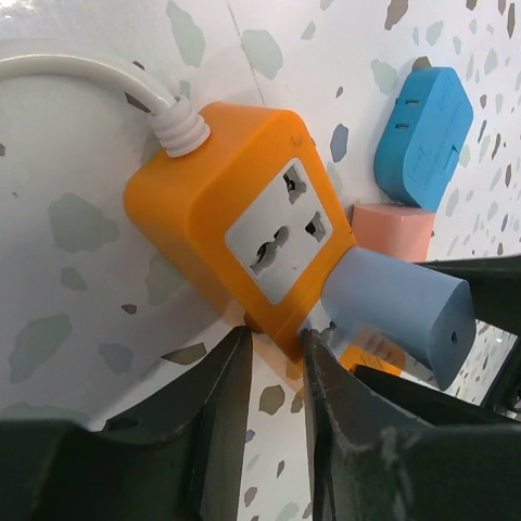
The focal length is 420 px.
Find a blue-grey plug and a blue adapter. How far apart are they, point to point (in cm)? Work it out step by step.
Blue-grey plug: at (401, 309), depth ≈ 13.1 cm
Blue adapter: at (422, 136), depth ≈ 19.9 cm
Gap in the image plane ≈ 7.9 cm
Depth gap = 19.9 - 13.1 = 6.8 cm
Straight-line distance = sqrt(gap in the image plane^2 + depth gap^2) = sqrt(7.9^2 + 6.8^2) = 10.4 cm
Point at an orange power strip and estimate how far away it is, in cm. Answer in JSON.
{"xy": [178, 206], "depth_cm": 10.1}
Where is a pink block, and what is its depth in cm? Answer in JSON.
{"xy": [396, 230], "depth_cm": 18.6}
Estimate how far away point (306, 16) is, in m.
0.149
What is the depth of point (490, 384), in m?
0.499
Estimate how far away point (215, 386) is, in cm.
9.2
